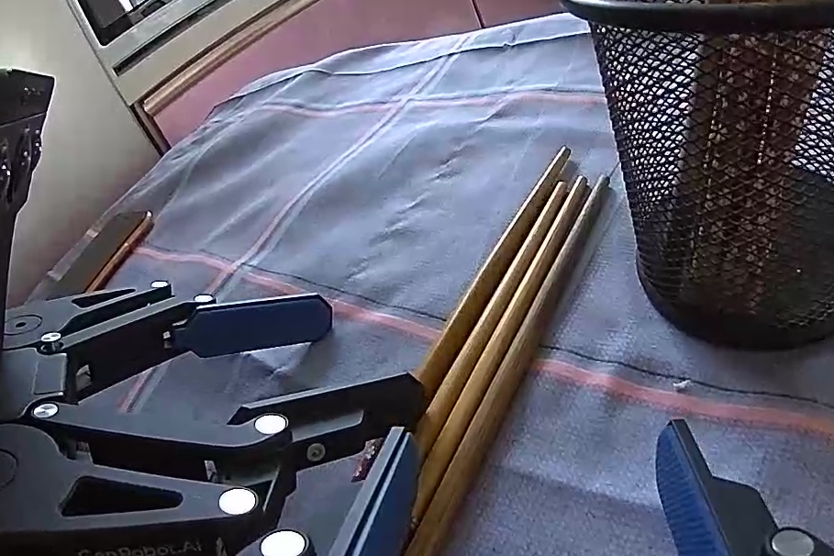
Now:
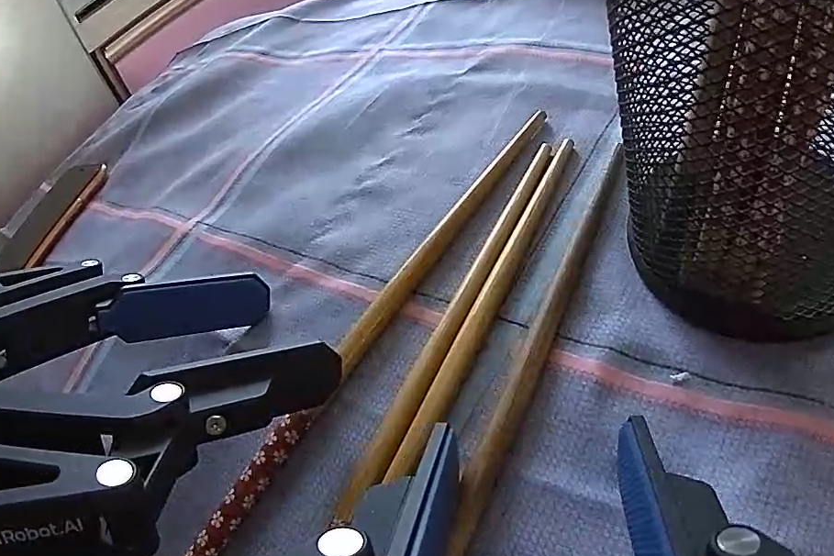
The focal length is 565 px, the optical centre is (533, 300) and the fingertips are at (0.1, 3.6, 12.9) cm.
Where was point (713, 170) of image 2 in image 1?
[704, 191]
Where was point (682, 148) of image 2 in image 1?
[676, 172]
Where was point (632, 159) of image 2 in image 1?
[633, 189]
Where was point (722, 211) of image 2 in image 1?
[712, 230]
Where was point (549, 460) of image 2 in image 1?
[562, 462]
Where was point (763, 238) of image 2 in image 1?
[751, 252]
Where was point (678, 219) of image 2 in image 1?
[677, 241]
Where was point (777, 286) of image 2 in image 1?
[768, 296]
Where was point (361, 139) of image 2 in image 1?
[392, 184]
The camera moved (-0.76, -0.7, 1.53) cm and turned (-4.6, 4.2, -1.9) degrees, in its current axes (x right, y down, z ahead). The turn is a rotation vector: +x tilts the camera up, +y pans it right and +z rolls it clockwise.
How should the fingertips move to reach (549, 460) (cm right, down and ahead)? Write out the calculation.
In image 1: (562, 462)
Lens distortion: small
Without the rotation = (562, 462) rotated by (4.6, -4.2, 1.9) degrees = (516, 414)
Parallax in y = 414 - 460 = -46 px
Pixels from centre = 414 - 300 = 114 px
Depth = (focal length · move down - pixels from centre · move ahead) / parallax = (565 · (-0.7) - 114 · 1.53) / (-46) = (-395.5 - 174.42) / (-46) = -569.92 / (-46) = 12.4 cm
Right of the camera = (x - centre x) · depth / focal length = (549 - 533) · 12.4 / 565 = 0.4 cm
Down from the camera = (y - centre y) · depth / focal length = (460 - 300) · 12.4 / 565 = 3.5 cm
Offset = (right, down, depth) - fingertips = (0.4, 3.5, 12.4) - (0.1, 3.6, 12.9) = (0.3, -0.1, -0.5) cm
Would the fingertips close on that exact spot? yes
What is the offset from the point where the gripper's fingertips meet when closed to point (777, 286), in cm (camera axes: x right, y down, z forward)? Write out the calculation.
In image 1: (768, 296)
Lens distortion: small
Without the rotation = (768, 296) rotated by (4.6, -4.2, 1.9) degrees = (722, 258)
Parallax in x = 722 - 777 = -55 px
Pixels from centre = 722 - 533 = 189 px
Depth = (focal length · move right - pixels from centre · move ahead) / parallax = (565 · (-0.76) - 189 · 1.53) / (-55) = (-429.4 - 289.17) / (-55) = -718.57 / (-55) = 13.1 cm
Right of the camera ≈ 6.1 cm
Down from the camera ≈ -0.3 cm
Offset = (right, down, depth) - fingertips = (6.1, -0.3, 13.1) - (0.1, 3.6, 12.9) = (6.0, -3.9, 0.2) cm
Would the fingertips close on that exact spot? no
